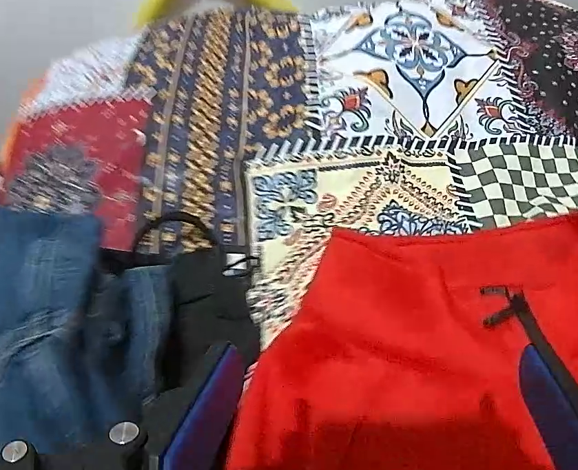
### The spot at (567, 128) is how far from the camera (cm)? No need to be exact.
33

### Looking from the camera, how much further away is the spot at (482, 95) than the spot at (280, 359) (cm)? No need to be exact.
14

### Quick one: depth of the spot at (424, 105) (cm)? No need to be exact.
34

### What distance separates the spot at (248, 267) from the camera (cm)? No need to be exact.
29

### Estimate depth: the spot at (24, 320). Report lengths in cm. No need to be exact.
16

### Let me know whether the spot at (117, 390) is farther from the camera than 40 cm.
no

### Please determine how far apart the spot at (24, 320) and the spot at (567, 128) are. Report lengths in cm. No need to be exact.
44

